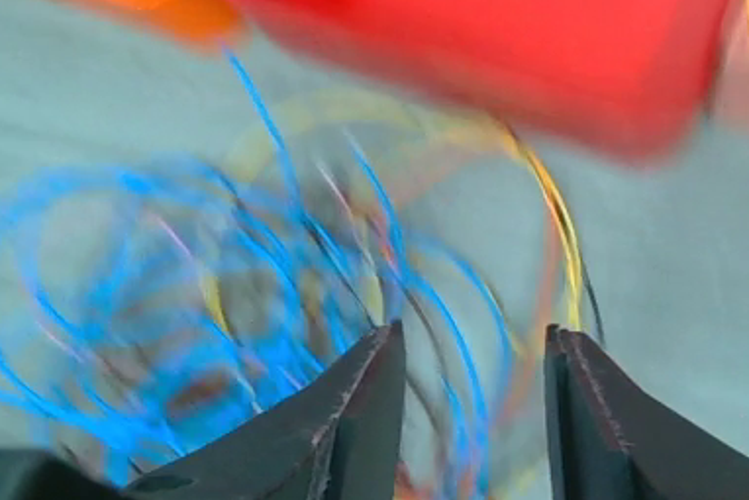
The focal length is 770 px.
Q: Tapping the red tray located at x=555, y=0 on its right edge sends it which way, away from the centre or toward the centre of the image?
[a] toward the centre
[b] away from the centre
A: a
Q: Which side should I shove the red tray located at x=555, y=0 from, left or right, so it slides out of the frame across the closer side edge?
[a] right
[b] left
A: b
